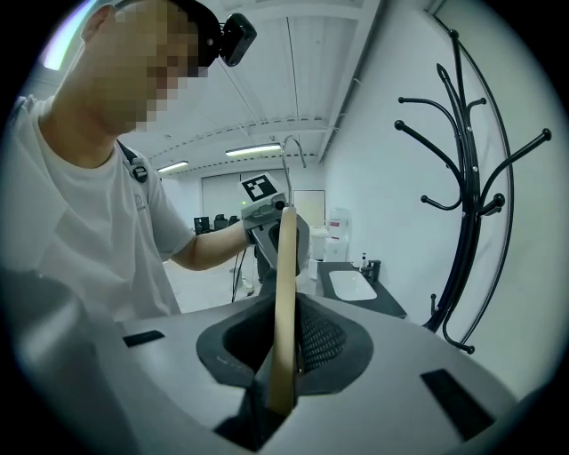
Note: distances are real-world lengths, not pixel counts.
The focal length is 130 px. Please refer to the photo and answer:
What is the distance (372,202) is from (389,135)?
62.0 centimetres

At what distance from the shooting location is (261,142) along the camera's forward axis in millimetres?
3010

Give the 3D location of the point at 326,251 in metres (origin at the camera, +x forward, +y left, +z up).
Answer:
(1.907, -0.590, -0.383)

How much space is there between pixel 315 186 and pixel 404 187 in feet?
11.76

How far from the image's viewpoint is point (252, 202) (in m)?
0.22

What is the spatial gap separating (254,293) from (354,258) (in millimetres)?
1519

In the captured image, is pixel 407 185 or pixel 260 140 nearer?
pixel 407 185

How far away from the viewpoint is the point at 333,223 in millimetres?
1888

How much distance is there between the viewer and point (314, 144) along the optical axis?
3.26 metres

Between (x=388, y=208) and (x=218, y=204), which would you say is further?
(x=218, y=204)

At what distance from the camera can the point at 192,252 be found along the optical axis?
0.32 m

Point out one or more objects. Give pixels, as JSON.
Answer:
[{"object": "hanger", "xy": [285, 302]}, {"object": "coat rack", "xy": [471, 222]}, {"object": "metal hook", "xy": [285, 160]}]

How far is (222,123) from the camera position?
2.03 m

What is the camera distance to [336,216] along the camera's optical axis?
1865mm

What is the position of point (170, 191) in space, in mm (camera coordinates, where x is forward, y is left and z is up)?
(4061, 4417, 1311)

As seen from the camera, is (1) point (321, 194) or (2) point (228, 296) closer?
(2) point (228, 296)

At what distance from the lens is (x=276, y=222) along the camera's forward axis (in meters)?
0.23

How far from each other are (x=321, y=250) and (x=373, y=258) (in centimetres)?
117.6
